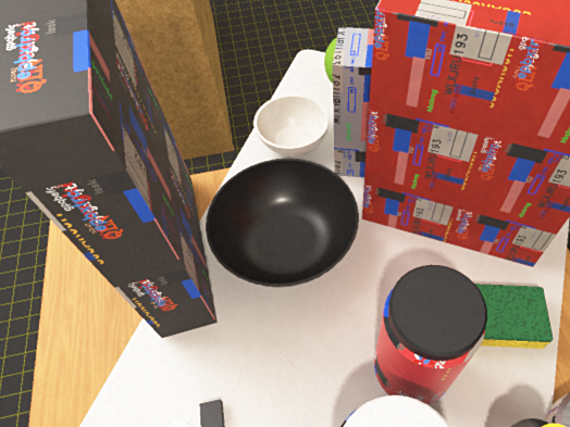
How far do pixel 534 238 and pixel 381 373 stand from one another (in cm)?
20.2

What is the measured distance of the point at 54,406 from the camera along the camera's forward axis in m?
0.470

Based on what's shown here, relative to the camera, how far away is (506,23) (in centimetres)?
30.6

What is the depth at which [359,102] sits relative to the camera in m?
0.479

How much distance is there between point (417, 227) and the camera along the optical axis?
1.689ft

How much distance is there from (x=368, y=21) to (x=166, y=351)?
187.6 cm

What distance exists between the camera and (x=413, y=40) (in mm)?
333

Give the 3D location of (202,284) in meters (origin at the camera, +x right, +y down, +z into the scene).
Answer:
(-0.076, 0.067, 0.467)

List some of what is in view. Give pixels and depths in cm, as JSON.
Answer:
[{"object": "box", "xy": [500, 107], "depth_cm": 34.6}, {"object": "bowl", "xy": [282, 222], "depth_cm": 55.0}]

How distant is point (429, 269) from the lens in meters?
0.344

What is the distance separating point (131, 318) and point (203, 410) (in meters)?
0.130

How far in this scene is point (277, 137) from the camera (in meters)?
0.622

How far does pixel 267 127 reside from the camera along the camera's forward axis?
24.30 inches

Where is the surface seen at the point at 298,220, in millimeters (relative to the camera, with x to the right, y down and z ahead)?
(17, 7, 549)

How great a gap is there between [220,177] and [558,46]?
0.405 m
